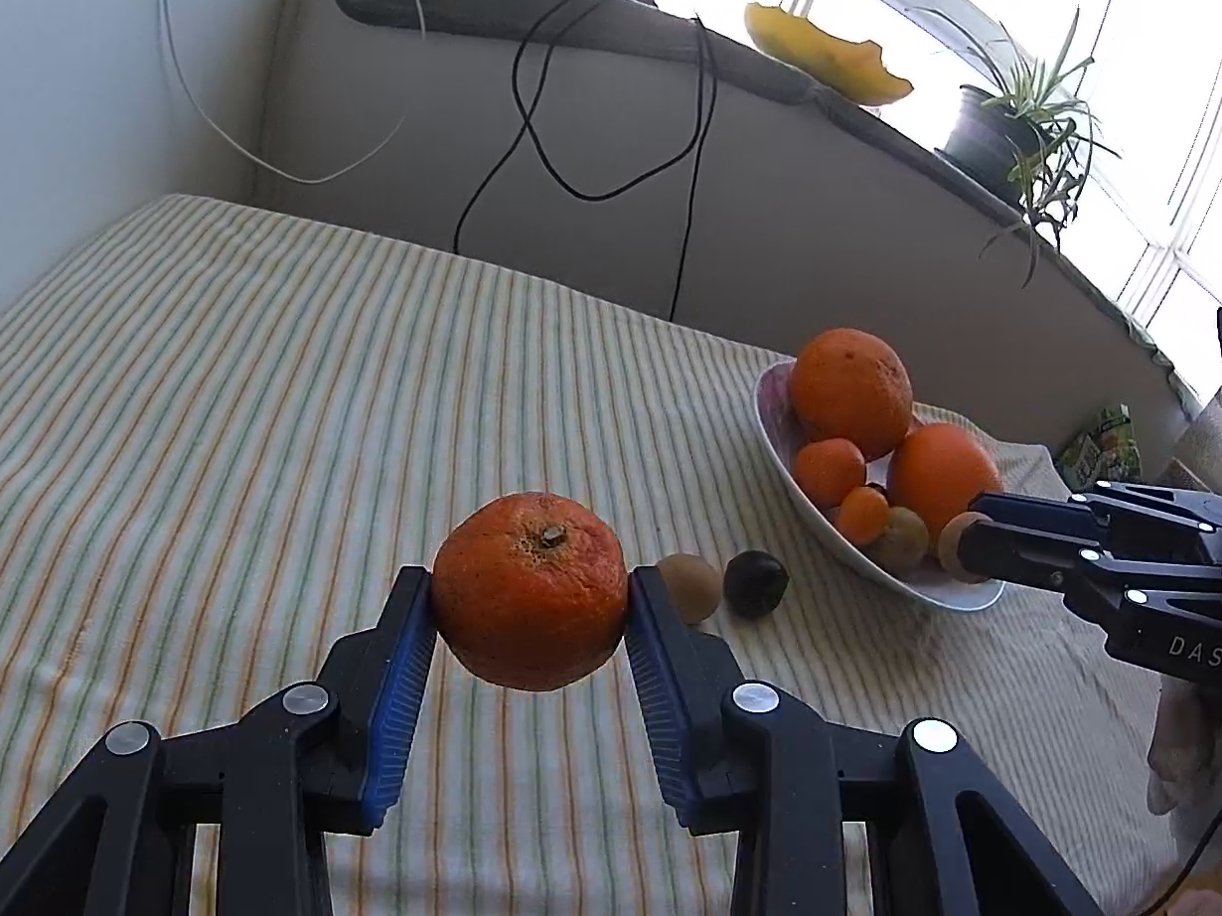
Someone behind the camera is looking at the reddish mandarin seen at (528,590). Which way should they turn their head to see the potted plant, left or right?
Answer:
Right.
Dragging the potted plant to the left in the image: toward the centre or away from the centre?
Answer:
Toward the centre.
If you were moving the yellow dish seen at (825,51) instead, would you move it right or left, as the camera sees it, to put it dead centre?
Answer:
Left.
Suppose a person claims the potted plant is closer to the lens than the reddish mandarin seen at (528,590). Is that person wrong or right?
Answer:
Wrong.
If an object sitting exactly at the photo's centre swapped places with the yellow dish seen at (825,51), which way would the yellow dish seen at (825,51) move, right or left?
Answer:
Left.
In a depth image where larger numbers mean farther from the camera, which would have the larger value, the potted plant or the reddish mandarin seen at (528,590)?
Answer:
The potted plant.
